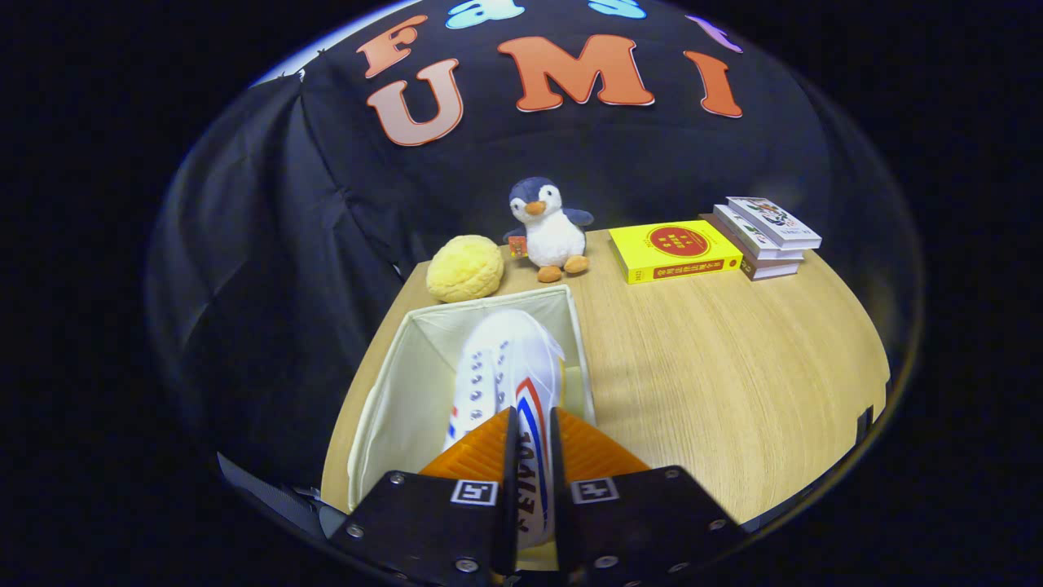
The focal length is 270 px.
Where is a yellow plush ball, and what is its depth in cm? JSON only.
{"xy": [465, 267], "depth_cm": 49.0}
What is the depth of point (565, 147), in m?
0.597
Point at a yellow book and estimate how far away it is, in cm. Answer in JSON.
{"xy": [675, 250], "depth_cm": 47.7}
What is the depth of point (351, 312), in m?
0.858
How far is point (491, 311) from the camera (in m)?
0.286
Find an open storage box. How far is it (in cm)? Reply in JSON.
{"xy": [391, 384], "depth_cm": 22.9}
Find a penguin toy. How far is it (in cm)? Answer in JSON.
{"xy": [548, 228], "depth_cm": 50.4}
